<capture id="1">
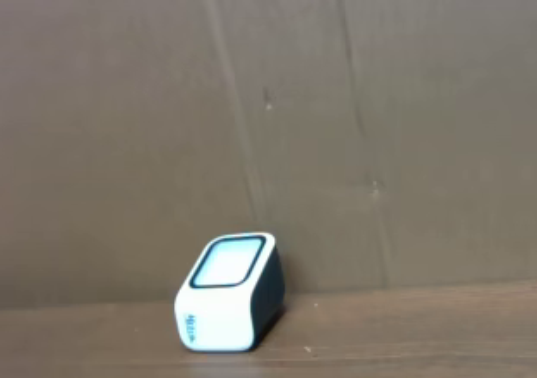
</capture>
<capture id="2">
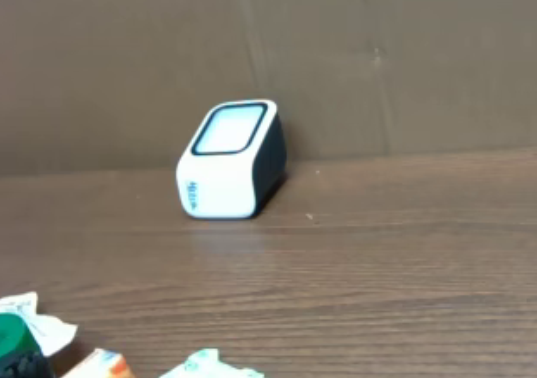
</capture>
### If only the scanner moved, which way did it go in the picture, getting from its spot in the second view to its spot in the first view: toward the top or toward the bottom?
Toward the bottom.

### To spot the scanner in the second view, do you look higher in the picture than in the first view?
Yes.

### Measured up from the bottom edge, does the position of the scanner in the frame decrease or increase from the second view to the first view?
Decrease.

